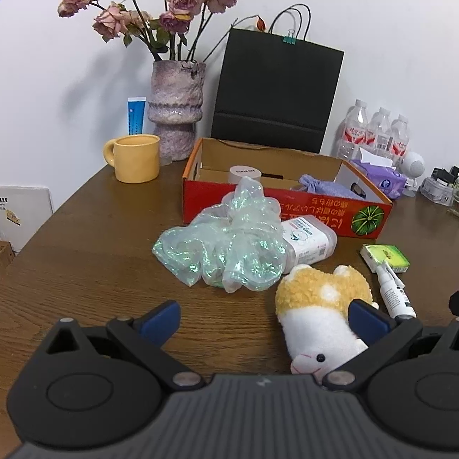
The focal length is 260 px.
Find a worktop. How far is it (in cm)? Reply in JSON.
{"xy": [84, 254], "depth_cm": 27.6}
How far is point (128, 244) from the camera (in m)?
0.31
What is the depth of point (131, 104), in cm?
50.3
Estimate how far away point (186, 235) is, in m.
0.27
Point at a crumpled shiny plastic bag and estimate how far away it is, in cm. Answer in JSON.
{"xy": [221, 251], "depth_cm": 24.5}
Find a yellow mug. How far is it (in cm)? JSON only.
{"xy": [137, 159], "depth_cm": 43.0}
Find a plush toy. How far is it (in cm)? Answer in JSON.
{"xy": [320, 304], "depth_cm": 21.5}
